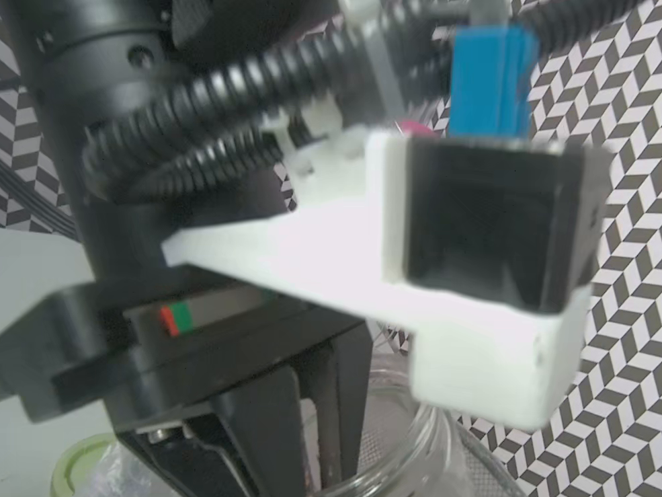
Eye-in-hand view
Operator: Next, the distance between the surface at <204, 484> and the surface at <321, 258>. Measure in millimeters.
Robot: They're about 85 millimeters apart.
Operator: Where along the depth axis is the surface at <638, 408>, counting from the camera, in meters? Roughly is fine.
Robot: Its depth is about 0.46 meters.
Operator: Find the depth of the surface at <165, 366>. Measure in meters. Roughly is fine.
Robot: It's about 0.10 meters away.
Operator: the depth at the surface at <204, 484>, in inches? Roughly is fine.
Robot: Around 5 inches.
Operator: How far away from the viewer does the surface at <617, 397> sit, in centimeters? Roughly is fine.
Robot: The surface at <617, 397> sits about 48 centimeters away.
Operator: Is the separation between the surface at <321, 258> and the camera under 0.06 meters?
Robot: No
